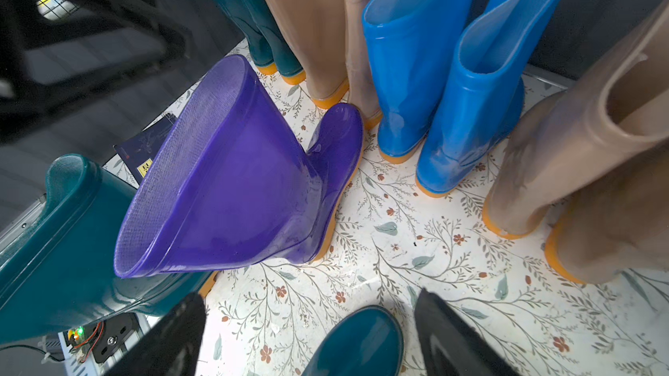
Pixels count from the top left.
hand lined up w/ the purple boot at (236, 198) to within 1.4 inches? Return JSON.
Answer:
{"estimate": false}
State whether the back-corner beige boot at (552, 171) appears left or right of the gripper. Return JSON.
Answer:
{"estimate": "right"}
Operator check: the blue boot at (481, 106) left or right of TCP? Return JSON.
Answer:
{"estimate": "right"}
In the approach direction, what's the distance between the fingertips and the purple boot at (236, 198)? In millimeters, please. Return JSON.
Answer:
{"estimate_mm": 106}
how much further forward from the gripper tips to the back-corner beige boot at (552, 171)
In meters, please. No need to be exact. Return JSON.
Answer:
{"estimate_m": 0.12}
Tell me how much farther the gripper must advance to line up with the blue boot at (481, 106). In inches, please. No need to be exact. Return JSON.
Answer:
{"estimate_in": 5}
